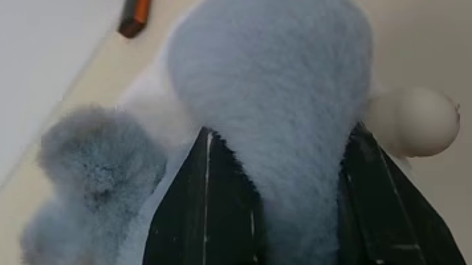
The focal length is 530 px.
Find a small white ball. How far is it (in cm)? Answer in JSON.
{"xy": [415, 121], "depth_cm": 9.1}
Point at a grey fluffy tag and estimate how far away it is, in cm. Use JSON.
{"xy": [272, 58], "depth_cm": 8.1}
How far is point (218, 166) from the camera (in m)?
0.07
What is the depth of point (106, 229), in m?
0.10
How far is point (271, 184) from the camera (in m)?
0.07
